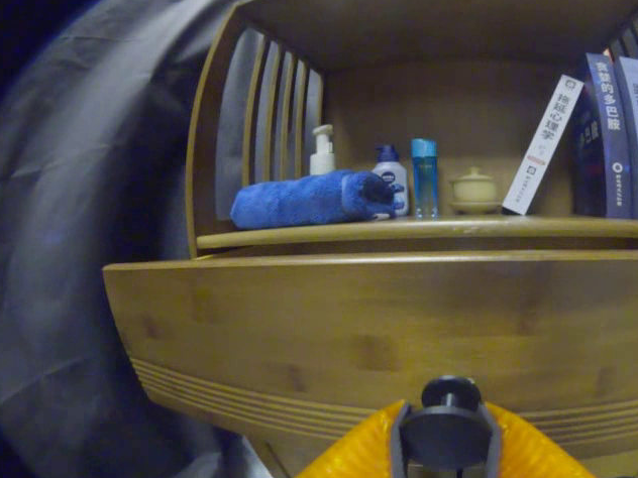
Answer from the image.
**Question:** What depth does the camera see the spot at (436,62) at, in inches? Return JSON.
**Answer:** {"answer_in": 23.4}

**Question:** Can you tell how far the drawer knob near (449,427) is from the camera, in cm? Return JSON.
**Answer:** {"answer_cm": 9.1}

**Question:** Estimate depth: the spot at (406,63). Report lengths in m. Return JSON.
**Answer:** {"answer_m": 0.618}

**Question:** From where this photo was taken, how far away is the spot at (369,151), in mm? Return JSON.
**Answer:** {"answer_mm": 718}

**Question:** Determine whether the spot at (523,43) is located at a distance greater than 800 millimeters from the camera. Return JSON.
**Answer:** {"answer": false}

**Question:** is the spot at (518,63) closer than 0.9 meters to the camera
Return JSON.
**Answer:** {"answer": true}

